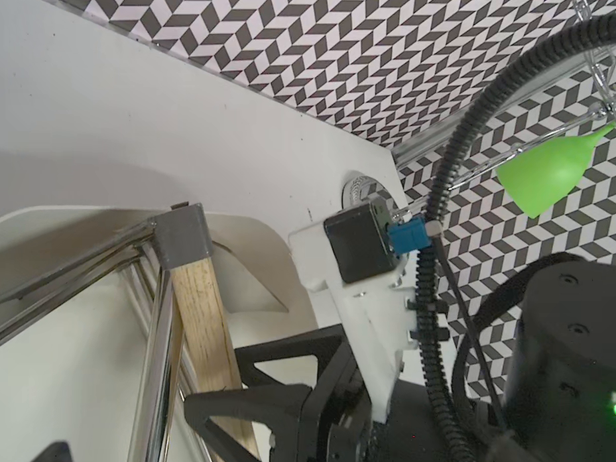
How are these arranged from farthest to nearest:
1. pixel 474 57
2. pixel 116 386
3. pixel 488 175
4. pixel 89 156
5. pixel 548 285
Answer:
1. pixel 488 175
2. pixel 474 57
3. pixel 89 156
4. pixel 116 386
5. pixel 548 285

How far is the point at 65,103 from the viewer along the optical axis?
1.202 ft

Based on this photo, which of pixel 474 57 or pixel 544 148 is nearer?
pixel 544 148

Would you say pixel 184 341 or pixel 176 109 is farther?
pixel 176 109

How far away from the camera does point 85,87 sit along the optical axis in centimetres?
39.1

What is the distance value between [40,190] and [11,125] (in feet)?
0.182

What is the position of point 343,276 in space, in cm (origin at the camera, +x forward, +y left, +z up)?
(21.3, -1.5, -1.9)

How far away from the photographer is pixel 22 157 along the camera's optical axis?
1.043 feet

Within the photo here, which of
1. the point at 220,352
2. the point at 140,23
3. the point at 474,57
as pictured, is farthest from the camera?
the point at 474,57

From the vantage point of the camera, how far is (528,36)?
713mm

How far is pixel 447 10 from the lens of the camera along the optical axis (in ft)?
1.981

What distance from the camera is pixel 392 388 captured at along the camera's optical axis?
0.223m

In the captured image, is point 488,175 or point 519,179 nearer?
point 519,179

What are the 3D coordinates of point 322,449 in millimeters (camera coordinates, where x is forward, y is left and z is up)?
(212, -5, -92)

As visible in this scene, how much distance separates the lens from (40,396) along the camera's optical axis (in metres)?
0.277

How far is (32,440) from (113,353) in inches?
2.89

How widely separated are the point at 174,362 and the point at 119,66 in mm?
302

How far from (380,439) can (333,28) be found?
483mm

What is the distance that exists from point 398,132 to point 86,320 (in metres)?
0.706

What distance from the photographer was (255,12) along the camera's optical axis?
1.635 feet

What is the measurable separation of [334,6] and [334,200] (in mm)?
269

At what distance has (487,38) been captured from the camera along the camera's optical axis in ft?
2.256

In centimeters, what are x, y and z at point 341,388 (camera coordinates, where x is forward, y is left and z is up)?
(22.5, -1.4, -7.0)
